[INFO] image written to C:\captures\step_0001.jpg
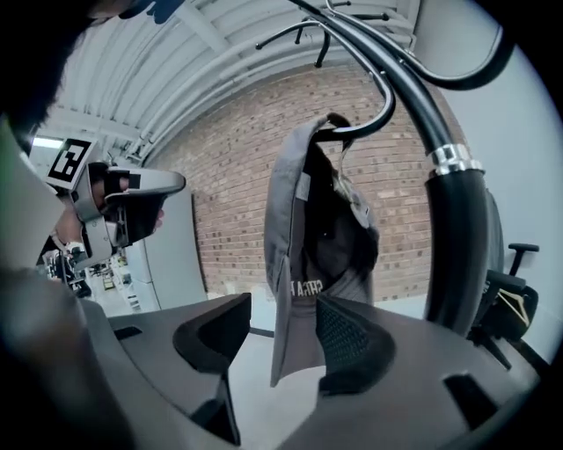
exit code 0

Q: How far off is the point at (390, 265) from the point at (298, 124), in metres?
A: 1.216 m
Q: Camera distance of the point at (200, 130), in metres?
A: 1.193 m
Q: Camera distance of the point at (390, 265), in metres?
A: 0.727 m
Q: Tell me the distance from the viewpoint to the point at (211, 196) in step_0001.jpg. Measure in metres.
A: 1.147 m
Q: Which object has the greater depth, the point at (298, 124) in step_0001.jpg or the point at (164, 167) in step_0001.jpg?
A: the point at (164, 167) in step_0001.jpg
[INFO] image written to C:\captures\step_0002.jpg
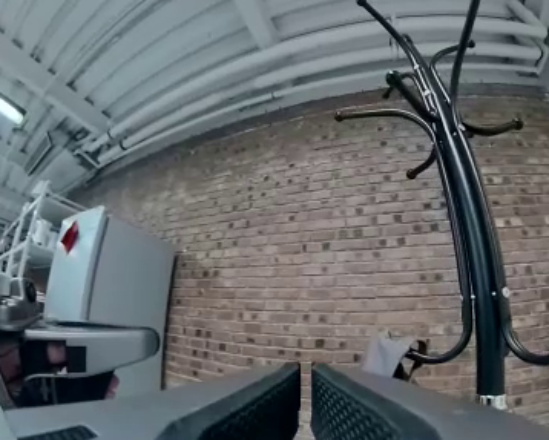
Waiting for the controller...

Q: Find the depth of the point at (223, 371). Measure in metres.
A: 1.078 m
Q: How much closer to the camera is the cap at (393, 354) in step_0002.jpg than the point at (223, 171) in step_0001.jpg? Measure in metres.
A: 0.870 m
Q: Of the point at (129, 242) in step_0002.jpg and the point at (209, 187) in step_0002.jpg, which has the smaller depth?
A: the point at (129, 242) in step_0002.jpg
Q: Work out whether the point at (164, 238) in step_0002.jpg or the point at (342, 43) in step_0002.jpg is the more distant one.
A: the point at (164, 238) in step_0002.jpg
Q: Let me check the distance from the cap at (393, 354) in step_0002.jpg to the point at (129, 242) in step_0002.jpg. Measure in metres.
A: 1.289 m
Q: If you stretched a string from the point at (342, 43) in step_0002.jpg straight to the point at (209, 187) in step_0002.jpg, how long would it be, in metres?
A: 1.296 m
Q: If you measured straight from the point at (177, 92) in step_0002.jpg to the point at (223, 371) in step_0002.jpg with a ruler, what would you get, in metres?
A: 1.833 m
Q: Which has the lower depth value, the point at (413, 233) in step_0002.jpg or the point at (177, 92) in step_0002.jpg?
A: the point at (413, 233) in step_0002.jpg
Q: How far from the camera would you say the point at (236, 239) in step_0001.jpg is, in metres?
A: 1.079 m
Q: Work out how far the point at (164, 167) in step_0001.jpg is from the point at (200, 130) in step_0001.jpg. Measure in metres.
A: 0.850 m
